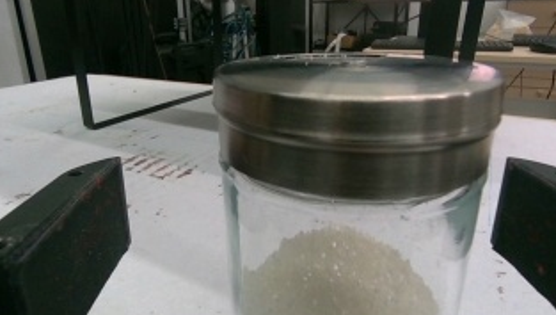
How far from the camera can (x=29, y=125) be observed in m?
0.39

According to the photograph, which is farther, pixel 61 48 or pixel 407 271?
pixel 61 48

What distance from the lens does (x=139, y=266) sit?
17.8 centimetres

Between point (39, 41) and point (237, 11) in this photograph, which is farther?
point (237, 11)

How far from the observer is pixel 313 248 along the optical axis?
58 millimetres

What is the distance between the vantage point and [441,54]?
0.20 meters

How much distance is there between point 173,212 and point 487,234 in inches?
6.78

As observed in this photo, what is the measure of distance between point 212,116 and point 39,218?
35.7 cm

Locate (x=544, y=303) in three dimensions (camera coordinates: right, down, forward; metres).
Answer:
(0.107, 0.058, 0.156)

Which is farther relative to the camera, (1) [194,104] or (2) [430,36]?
(1) [194,104]

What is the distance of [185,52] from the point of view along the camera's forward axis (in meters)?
2.04

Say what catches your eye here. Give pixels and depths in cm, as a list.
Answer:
- jar (350,210): 5.4 cm

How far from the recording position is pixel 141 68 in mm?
1489

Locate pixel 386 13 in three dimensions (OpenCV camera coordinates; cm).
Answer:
(80.9, -107.9, 287.0)

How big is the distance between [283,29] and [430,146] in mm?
2608

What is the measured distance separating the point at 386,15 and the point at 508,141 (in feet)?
9.24

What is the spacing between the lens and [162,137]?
0.35 meters

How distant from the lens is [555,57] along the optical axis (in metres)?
1.06
